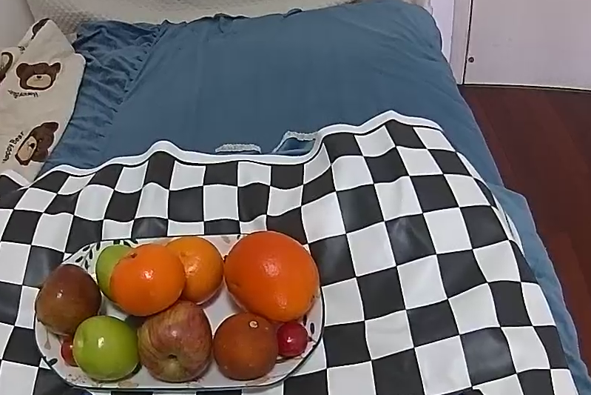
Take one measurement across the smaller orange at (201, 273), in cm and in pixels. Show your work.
True size ≈ 6.0 cm
Opposite edges: (188, 237), (210, 298)
Size in the image = √((210 - 188)² + (298 - 237)²) = 65 px
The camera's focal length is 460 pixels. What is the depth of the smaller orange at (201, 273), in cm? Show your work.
Distance = focal length × true size / size in the image = 460 × 6.0 / 65 = 42.5 cm
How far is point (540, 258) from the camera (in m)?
0.508
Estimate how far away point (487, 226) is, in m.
0.408
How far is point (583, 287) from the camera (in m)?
1.192
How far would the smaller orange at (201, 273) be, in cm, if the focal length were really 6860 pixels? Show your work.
Distance = focal length × true size / size in the image = 6860 × 6.0 / 65 = 633.2 cm
